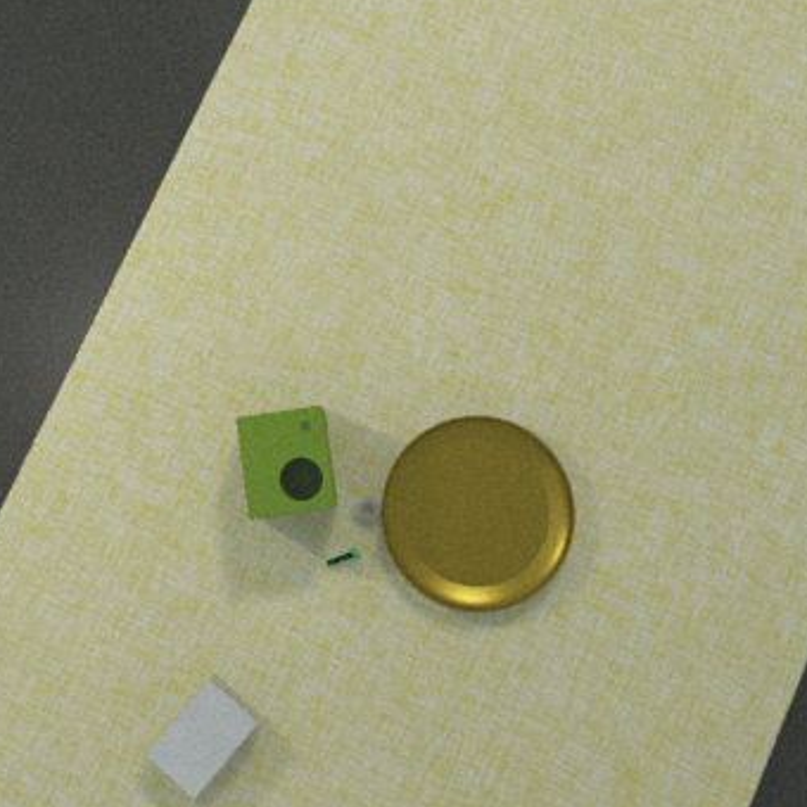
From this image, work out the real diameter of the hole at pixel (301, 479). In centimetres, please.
3.1 cm
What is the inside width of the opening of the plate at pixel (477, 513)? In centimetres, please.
14.4 cm
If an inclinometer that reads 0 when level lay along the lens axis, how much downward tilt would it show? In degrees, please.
87°
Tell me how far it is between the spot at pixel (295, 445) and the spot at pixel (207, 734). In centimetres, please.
22.0 cm
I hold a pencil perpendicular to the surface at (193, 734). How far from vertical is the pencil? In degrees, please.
0°
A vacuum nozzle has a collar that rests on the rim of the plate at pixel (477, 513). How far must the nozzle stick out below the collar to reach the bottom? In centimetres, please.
1.1 cm
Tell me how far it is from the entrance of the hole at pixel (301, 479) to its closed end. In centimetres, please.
4.7 cm
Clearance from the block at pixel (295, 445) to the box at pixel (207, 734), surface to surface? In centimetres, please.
11.9 cm
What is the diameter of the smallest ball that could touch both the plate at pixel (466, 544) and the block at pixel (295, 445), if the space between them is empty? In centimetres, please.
3.2 cm
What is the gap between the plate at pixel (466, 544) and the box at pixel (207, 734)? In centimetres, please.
14.7 cm
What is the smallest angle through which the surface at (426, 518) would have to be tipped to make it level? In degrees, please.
0°
